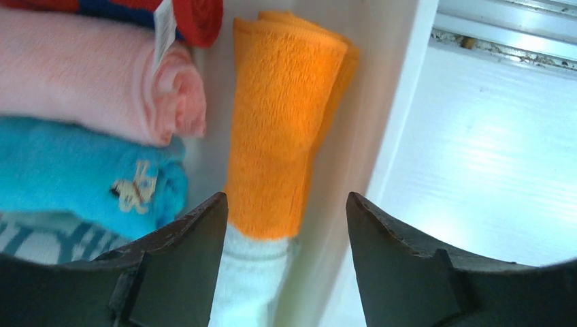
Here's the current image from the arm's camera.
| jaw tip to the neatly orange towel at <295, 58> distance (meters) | 0.072 |
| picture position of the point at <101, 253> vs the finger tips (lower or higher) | lower |
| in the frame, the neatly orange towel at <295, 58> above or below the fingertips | above |
